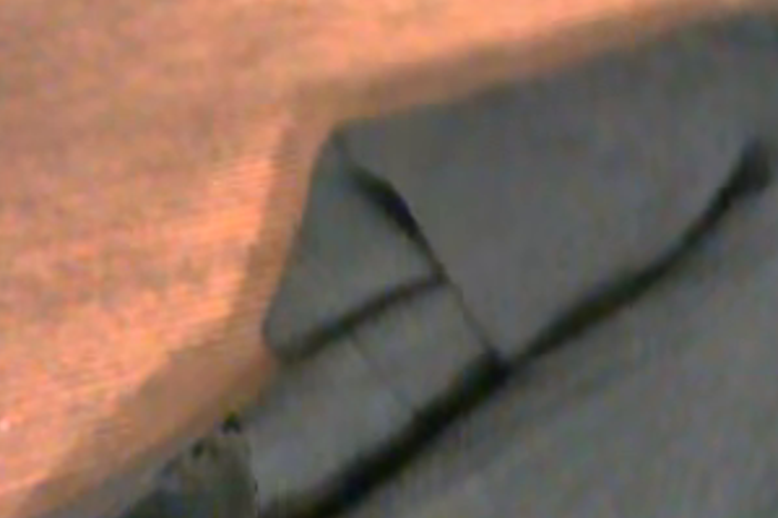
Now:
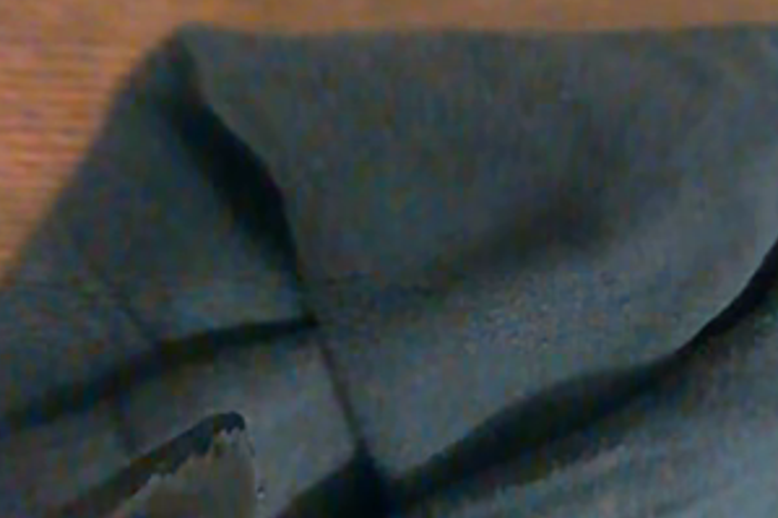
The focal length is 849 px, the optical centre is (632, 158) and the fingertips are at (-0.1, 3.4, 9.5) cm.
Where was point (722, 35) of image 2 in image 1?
[662, 39]
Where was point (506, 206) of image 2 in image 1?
[529, 186]
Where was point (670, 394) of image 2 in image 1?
[673, 276]
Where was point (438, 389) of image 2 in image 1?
[521, 300]
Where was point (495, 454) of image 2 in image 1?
[566, 330]
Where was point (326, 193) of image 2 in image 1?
[434, 197]
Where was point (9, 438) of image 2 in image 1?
[301, 361]
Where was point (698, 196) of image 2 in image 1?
[655, 151]
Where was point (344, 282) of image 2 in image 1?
[452, 248]
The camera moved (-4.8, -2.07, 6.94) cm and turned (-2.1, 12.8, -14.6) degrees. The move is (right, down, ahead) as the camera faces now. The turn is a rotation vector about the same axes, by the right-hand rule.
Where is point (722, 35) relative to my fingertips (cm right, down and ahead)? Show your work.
Same point in image 1: (662, 39)
Lens distortion: small
With the camera's turn undone = (662, 39) rotated by (2.1, -12.8, 14.6) degrees = (506, -7)
Shift in x = 506 - 722 = -216 px
Pixels from centre = 506 - 632 = -126 px
Depth = (focal length * move right - pixels from centre * move ahead) / shift = (849 * (-4.8) - (-126) * 6.94) / (-216) = (-4075.2 - (-874.44)) / (-216) = -3200.76 / (-216) = 14.8 cm
Right of the camera = (x - centre x) * depth / focal length = (722 - 632) * 14.8 / 849 = 1.6 cm
Down from the camera = (y - centre y) * depth / focal length = (35 - 158) * 14.8 / 849 = -2.1 cm
From the fingertips = (right, down, depth) - fingertips = (1.6, -2.1, 14.8) - (-0.1, 3.4, 9.5) = (1.7, -5.5, 5.3) cm
Between the fingers? no
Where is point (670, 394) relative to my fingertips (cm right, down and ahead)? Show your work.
Same point in image 1: (673, 276)
Lens distortion: small
With the camera's turn undone = (673, 276) rotated by (2.1, -12.8, 14.6) degrees = (456, 229)
Shift in x = 456 - 670 = -214 px
Pixels from centre = 456 - 632 = -176 px
Depth = (focal length * move right - pixels from centre * move ahead) / shift = (849 * (-4.8) - (-176) * 6.94) / (-214) = (-4075.2 - (-1221.44)) / (-214) = -2853.76 / (-214) = 13.3 cm
Right of the camera = (x - centre x) * depth / focal length = (670 - 632) * 13.3 / 849 = 0.6 cm
Down from the camera = (y - centre y) * depth / focal length = (394 - 158) * 13.3 / 849 = 3.7 cm
From the fingertips = (right, down, depth) - fingertips = (0.6, 3.7, 13.3) - (-0.1, 3.4, 9.5) = (0.7, 0.3, 3.8) cm
Between the fingers? no
